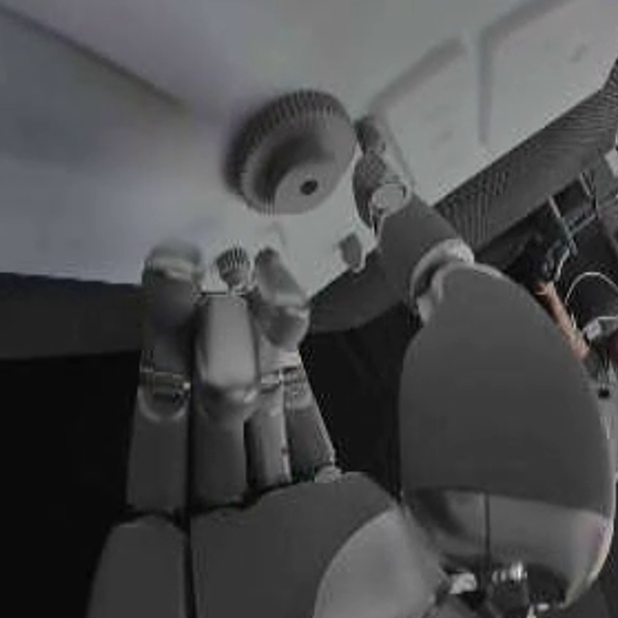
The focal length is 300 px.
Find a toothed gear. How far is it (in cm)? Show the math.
Pixel: (295, 149)
Edge pixels: (245, 201), (339, 107)
Size in the image = sqrt((339 - 245)^2 + (201 - 107)^2) = 133 px
Actual size: about 5.4 cm
Depth = focal length * actual size / size in the image = 300 * 5.4 / 133 = 12.2 cm
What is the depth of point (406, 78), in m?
0.126
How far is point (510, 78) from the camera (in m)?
0.147
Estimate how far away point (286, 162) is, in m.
0.119
